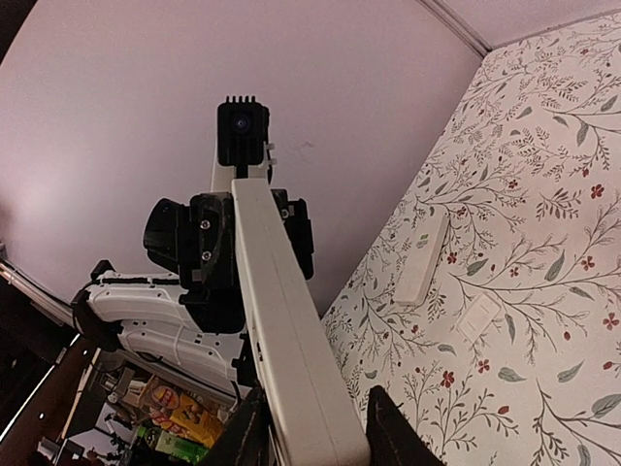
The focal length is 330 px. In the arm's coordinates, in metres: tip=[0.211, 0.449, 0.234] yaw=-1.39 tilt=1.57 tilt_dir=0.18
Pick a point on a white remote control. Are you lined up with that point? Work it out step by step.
White remote control: pixel (414, 282)
Going straight down, the gripper lands at: (571, 460)
Offset right in the picture ≈ -0.054 m
Offset up in the picture ≈ 0.296 m
Picture right, in the arm's axes = (cos(yaw), sin(yaw)) = (cos(-1.39), sin(-1.39)) = (0.180, -0.984)
Picture up, in the arm's axes = (-sin(yaw), cos(yaw)) = (0.984, 0.180)
Move = offset right · picture right + offset up · picture up = -0.054 · (0.180, -0.984) + 0.296 · (0.984, 0.180) = (0.282, 0.106) m
Target = tip + move = (0.211, 0.449) + (0.282, 0.106) = (0.493, 0.555) m
Distance to move = √(0.282² + 0.106²) = 0.301 m
Lined up (within 0.02 m)? 0.301 ≥ 0.02, so no
